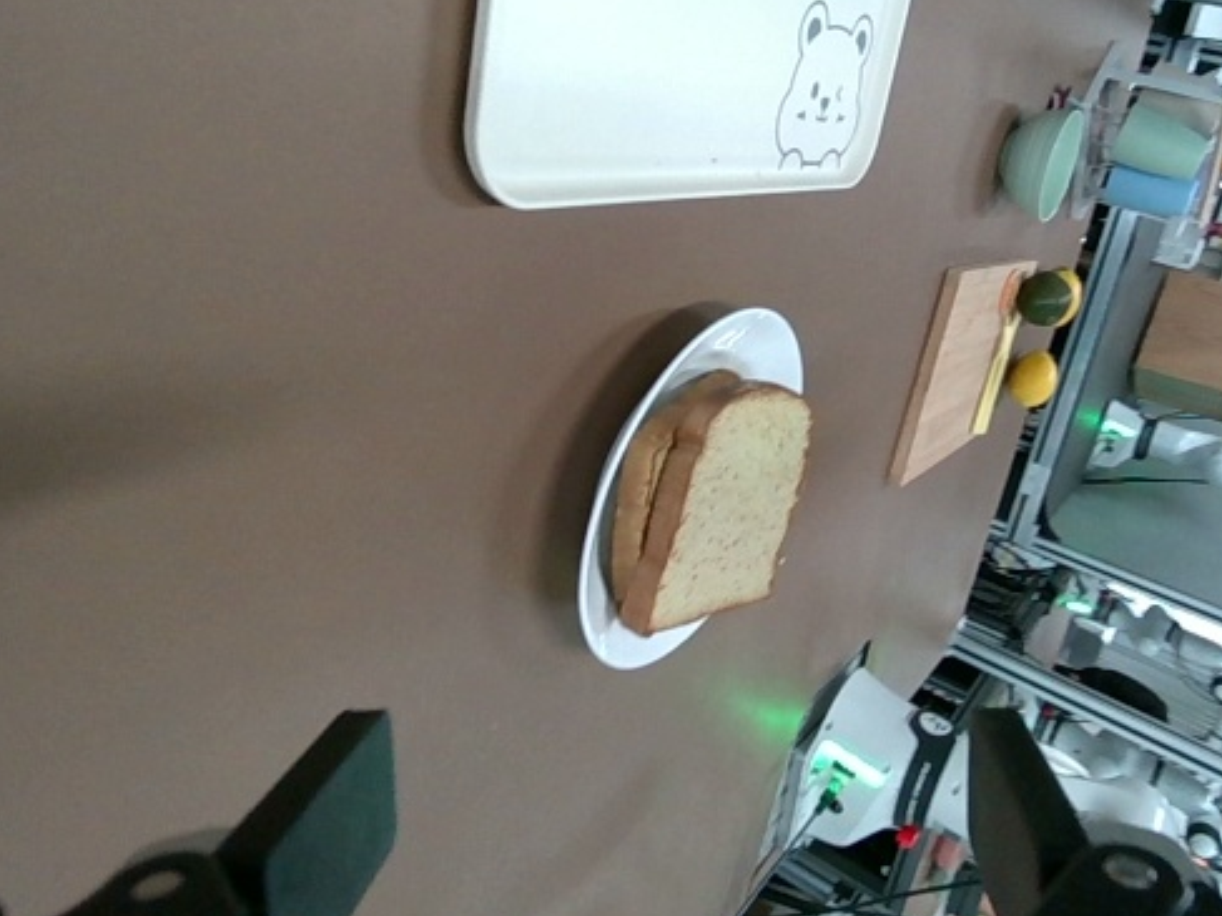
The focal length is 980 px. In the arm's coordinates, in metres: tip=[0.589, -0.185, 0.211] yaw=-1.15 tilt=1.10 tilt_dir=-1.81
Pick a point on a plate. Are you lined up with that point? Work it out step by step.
Plate: at (605, 598)
Where the gripper would land, going straight down: (25, 339)
Gap right in the image ≈ 0.174 m
Gap up in the image ≈ -0.284 m
Image right, in the arm's axes = (cos(yaw), sin(yaw)) = (cos(-1.15), sin(-1.15)) = (0.408, -0.913)
Image up, in the arm's axes = (-sin(yaw), cos(yaw)) = (0.913, 0.408)
Move = gap right × image right + gap up × image up = 0.174 × (0.408, -0.913) + (-0.284) × (0.913, 0.408) = (-0.188, -0.275) m
Target = tip + move = (0.589, -0.185) + (-0.188, -0.275) = (0.401, -0.460) m
Distance to move = √((-0.188)² + (-0.275)²) = 0.333 m
Lined up (within 0.02 m)? 0.333 ≥ 0.02, so no
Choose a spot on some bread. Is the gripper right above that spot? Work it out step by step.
Bread: at (721, 498)
Where the gripper would land, going straight down: (25, 339)
Gap right in the image ≈ 0.233 m
Gap up in the image ≈ -0.236 m
Image right, in the arm's axes = (cos(yaw), sin(yaw)) = (cos(-1.15), sin(-1.15)) = (0.408, -0.913)
Image up, in the arm's axes = (-sin(yaw), cos(yaw)) = (0.913, 0.408)
Move = gap right × image right + gap up × image up = 0.233 × (0.408, -0.913) + (-0.236) × (0.913, 0.408) = (-0.120, -0.309) m
Target = tip + move = (0.589, -0.185) + (-0.120, -0.309) = (0.469, -0.494) m
Distance to move = √((-0.120)² + (-0.309)²) = 0.331 m
Lined up (within 0.02 m)? 0.331 ≥ 0.02, so no
